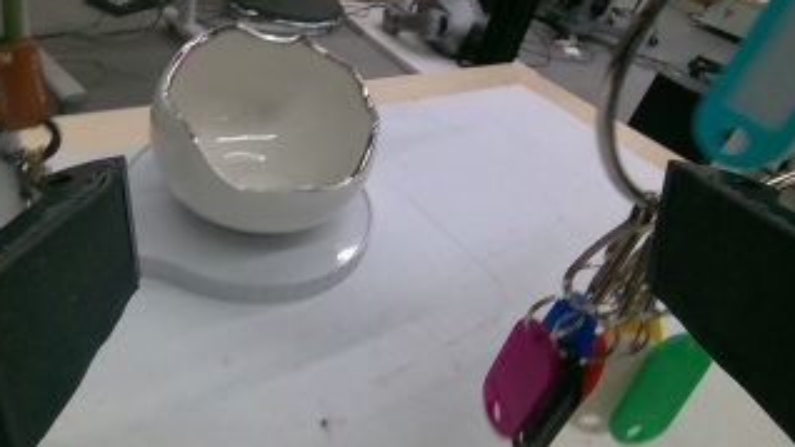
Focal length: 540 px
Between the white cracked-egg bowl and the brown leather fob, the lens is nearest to the brown leather fob.
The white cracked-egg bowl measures 128 millimeters across.
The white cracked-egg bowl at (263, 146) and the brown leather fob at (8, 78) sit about 189 millimeters from each other.
